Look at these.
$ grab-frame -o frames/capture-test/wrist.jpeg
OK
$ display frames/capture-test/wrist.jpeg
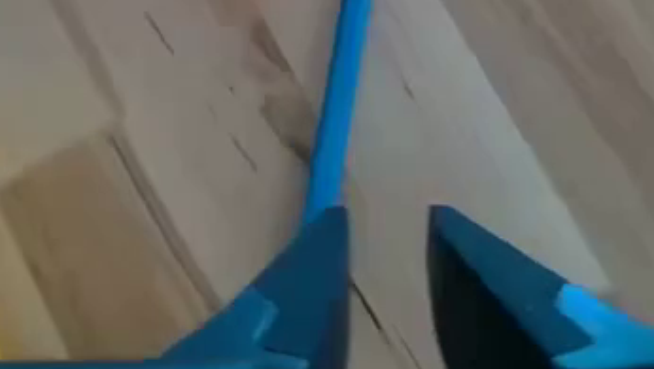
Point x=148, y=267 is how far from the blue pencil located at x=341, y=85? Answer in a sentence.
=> The distance is about 6.9 cm.
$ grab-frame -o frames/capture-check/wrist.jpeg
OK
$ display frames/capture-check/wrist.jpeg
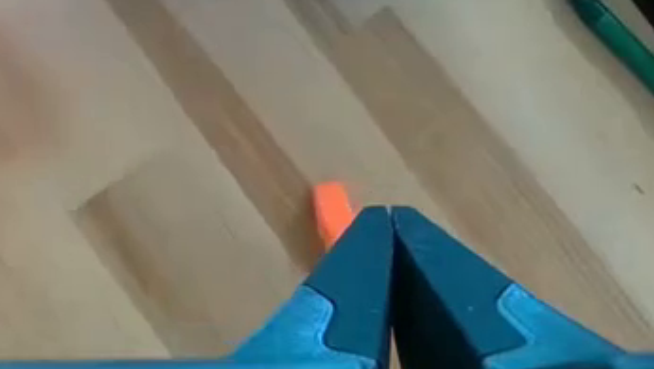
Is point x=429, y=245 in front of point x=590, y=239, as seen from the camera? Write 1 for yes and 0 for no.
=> 1
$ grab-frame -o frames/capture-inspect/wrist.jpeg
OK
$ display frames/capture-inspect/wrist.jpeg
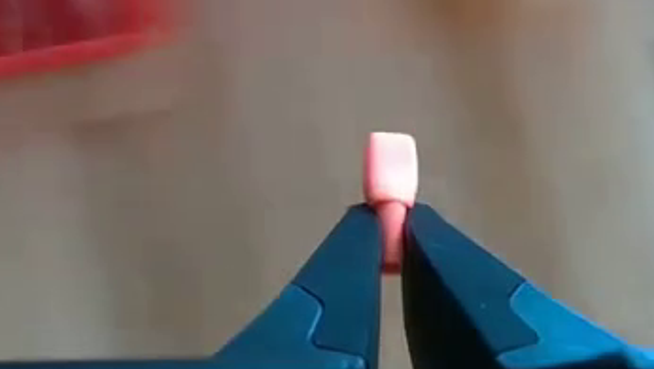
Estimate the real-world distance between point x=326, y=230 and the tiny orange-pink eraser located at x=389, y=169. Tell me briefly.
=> approx 10.4 cm
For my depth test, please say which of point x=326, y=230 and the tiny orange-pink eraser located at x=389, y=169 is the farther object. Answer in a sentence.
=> Point x=326, y=230 is more distant.
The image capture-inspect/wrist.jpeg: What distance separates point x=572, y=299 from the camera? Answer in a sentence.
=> Its depth is about 22.4 cm.
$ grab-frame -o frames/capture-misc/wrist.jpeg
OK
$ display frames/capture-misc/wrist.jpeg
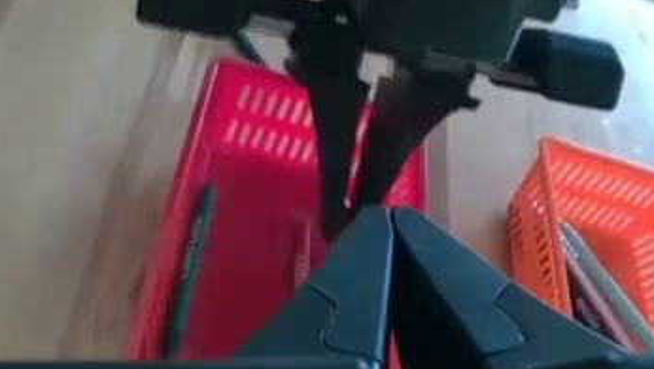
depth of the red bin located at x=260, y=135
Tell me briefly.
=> Close to 32.3 cm.
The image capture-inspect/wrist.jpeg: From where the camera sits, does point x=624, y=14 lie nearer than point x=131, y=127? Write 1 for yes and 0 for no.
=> 0
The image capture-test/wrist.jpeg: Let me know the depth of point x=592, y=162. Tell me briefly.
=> Estimated at 15.5 cm.
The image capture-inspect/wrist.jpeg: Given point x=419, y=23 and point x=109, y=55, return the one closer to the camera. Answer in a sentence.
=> Point x=109, y=55 is closest.
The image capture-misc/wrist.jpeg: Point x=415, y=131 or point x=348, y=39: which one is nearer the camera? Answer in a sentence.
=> That would be point x=348, y=39.
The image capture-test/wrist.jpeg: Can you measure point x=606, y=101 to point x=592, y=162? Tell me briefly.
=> About 1.6 cm apart.
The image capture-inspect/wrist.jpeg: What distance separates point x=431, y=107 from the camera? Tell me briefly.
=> Roughly 21.8 cm.
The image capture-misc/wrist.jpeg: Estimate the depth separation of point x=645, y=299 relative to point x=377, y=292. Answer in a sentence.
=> Depth difference is 29.7 cm.
